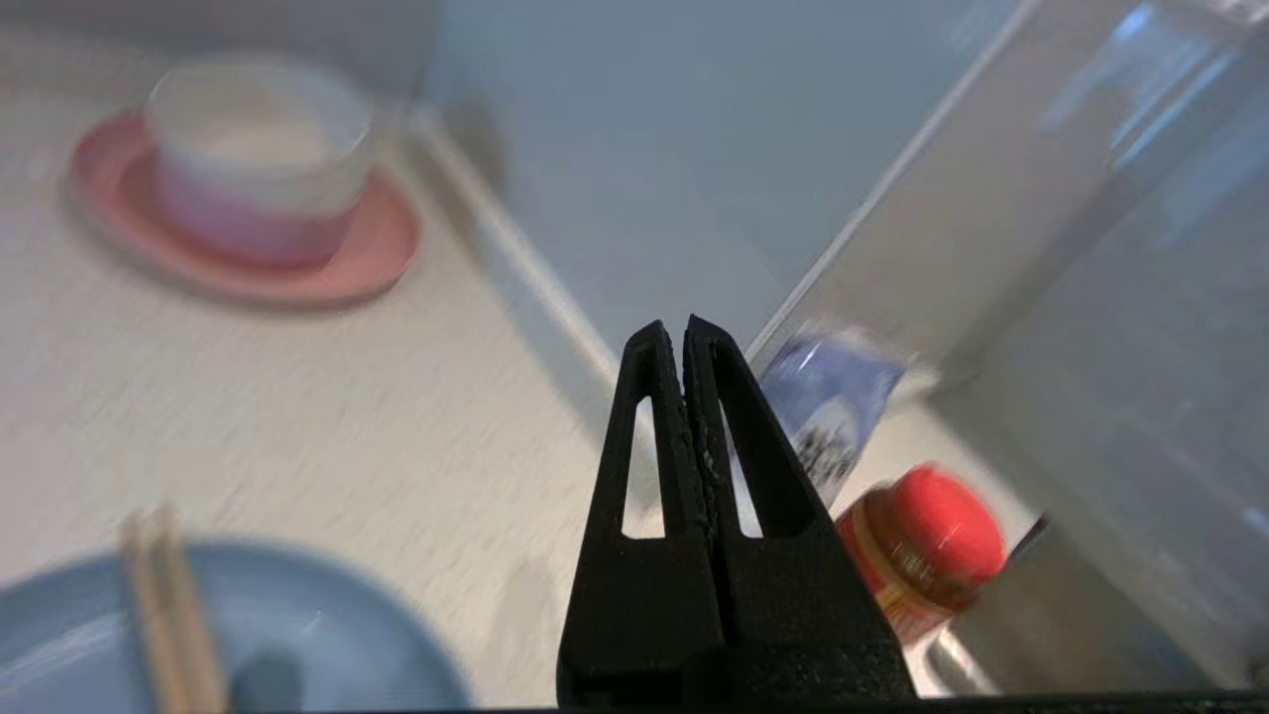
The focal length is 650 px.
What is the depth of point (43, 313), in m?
0.336
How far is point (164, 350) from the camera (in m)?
0.354
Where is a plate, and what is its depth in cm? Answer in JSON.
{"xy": [346, 616], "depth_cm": 28.3}
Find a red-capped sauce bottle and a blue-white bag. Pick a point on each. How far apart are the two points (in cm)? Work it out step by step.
Red-capped sauce bottle: pixel (922, 545), depth ≈ 36.8 cm
Blue-white bag: pixel (823, 406), depth ≈ 40.5 cm
Gap in the image plane ≈ 9.0 cm
Depth gap = 40.5 - 36.8 = 3.7 cm
Straight-line distance = √(gap in the image plane² + depth gap²) = √(9.0² + 3.7²) = 9.7 cm
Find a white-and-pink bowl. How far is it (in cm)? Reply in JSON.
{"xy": [258, 149], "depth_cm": 40.3}
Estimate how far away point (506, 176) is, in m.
0.498
